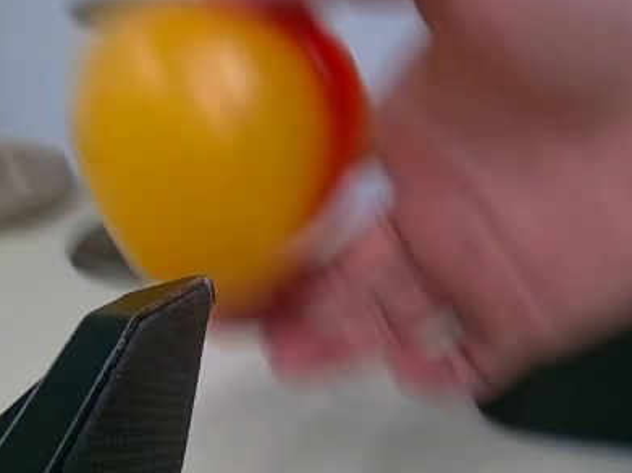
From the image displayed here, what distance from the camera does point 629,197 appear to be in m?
0.136

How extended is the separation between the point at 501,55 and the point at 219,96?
60mm

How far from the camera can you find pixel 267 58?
5.44 inches

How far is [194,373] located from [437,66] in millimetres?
92

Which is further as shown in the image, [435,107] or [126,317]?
[435,107]

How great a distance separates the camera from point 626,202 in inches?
5.36

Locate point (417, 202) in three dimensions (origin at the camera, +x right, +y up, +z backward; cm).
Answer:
(2.5, 0.8, -15.8)

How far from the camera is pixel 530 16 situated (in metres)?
0.129

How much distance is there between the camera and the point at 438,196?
155mm

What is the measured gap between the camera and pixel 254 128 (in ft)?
0.445

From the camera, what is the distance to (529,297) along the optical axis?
147 millimetres

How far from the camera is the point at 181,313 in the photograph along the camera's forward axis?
0.090 meters

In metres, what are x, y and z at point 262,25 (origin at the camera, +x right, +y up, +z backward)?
(-0.011, 0.046, -0.141)

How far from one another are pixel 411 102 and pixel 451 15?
2.5cm

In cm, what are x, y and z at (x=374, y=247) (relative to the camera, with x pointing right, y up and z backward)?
(1.6, -0.3, -17.0)

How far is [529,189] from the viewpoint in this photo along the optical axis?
0.145m

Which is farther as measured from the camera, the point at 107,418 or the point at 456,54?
the point at 456,54

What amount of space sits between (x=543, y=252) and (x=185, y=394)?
91mm

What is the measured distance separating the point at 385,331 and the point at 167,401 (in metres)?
0.101

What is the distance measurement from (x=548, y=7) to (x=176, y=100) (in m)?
0.077
